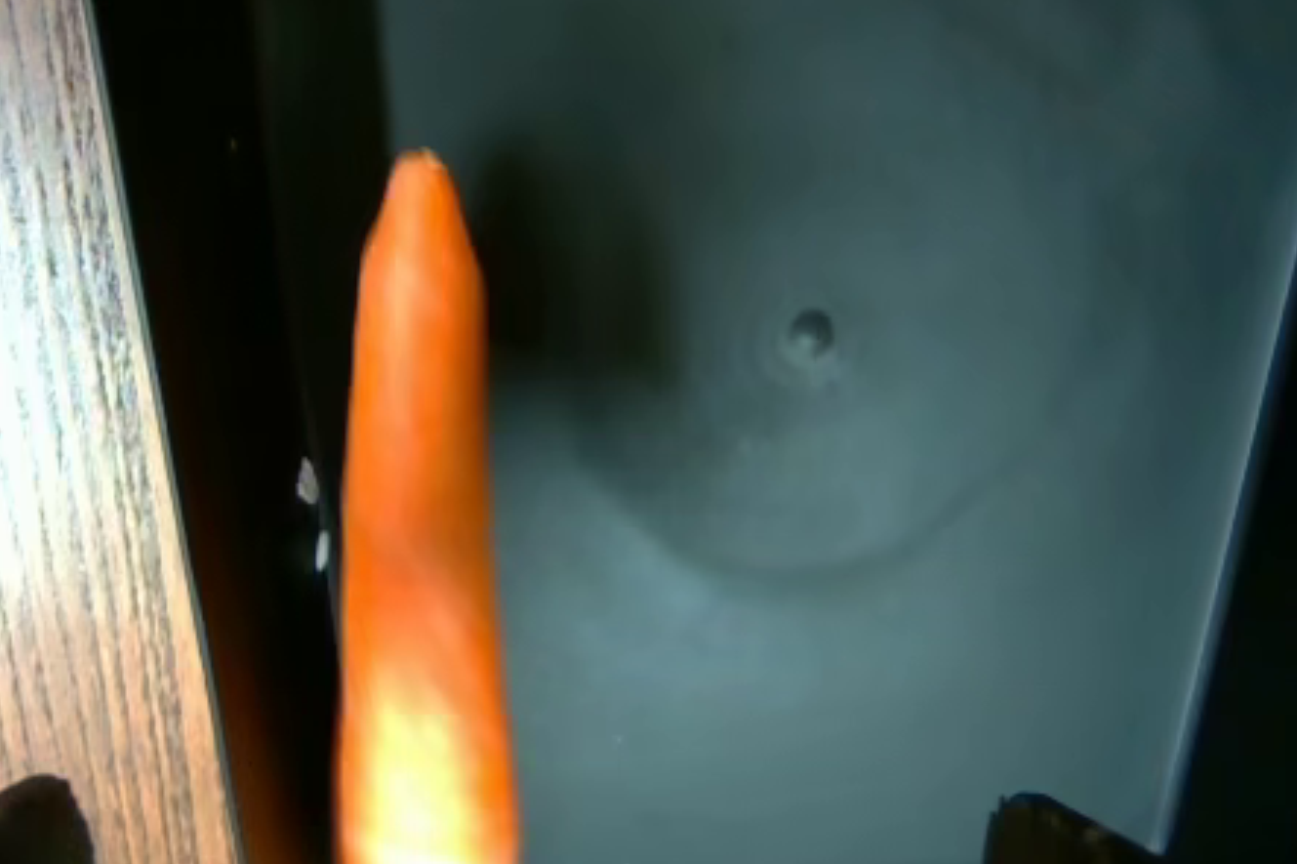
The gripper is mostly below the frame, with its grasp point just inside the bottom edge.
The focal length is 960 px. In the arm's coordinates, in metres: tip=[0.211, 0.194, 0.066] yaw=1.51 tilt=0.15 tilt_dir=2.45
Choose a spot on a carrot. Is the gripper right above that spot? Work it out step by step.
Carrot: at (423, 768)
Where the gripper would land: (503, 616)
Gap right in the image: about -0.013 m
Gap up in the image: about -0.023 m
Image right, in the arm's axes = (cos(yaw), sin(yaw)) = (cos(1.51), sin(1.51)) = (0.061, 0.998)
Image up, in the arm's axes = (-sin(yaw), cos(yaw)) = (-0.998, 0.061)
Move = gap right * image right + gap up * image up = -0.013 * (0.061, 0.998) + (-0.023) * (-0.998, 0.061) = (0.022, -0.014) m
New position = tip + move = (0.211, 0.194) + (0.022, -0.014) = (0.233, 0.180) m
Length of the move = sqrt(0.022^2 + (-0.014)^2) = 0.026 m
Lined up (within 0.02 m)? 0.026 >= 0.02, so no
